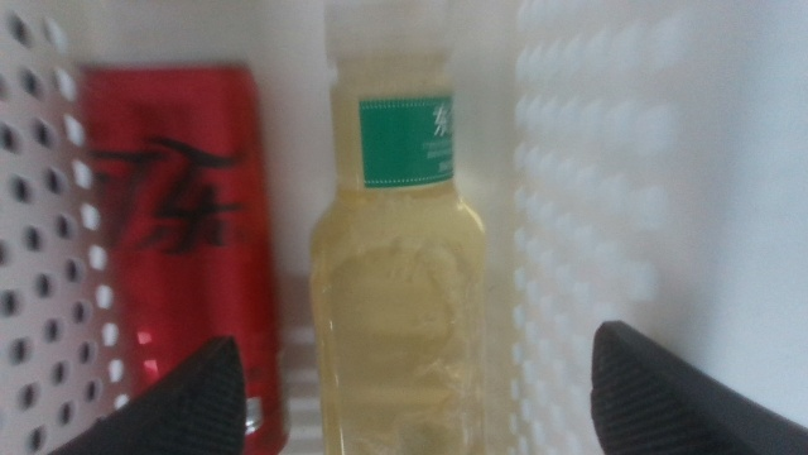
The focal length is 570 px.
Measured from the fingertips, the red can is 13.7 cm away.
